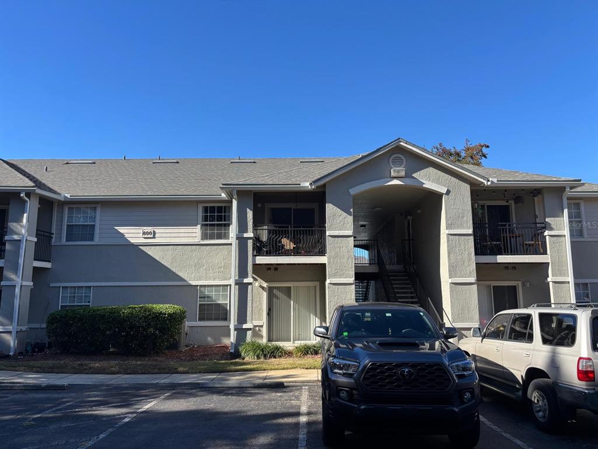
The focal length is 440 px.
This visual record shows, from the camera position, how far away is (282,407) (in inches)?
311

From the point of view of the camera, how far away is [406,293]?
1622 centimetres

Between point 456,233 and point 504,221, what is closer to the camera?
point 456,233

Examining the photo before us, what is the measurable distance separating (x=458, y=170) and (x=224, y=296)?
9.07 meters

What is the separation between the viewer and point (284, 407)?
25.9 ft

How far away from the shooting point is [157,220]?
16.5 m

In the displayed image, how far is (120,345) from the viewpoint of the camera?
531 inches

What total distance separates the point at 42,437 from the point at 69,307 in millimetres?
10686

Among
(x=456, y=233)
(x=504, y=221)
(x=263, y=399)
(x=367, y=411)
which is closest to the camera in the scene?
(x=367, y=411)

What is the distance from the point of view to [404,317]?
269 inches

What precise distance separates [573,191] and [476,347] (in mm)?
10386

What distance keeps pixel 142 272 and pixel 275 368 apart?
7102mm

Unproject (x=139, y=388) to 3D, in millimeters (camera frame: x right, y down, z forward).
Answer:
(-3547, 3638, 9852)

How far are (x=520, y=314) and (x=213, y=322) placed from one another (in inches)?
432

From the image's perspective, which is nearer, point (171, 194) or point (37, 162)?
point (171, 194)

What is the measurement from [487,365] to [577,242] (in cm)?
1076

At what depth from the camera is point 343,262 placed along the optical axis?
13773 millimetres

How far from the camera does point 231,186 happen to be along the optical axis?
1437 centimetres

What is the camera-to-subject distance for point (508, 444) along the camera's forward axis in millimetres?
5816

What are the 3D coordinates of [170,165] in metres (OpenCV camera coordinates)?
(-5.94, -2.74, 20.47)

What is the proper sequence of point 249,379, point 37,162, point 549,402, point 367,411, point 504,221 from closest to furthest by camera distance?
1. point 367,411
2. point 549,402
3. point 249,379
4. point 504,221
5. point 37,162

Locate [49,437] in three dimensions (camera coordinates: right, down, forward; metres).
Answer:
(-3.52, 3.01, 6.26)
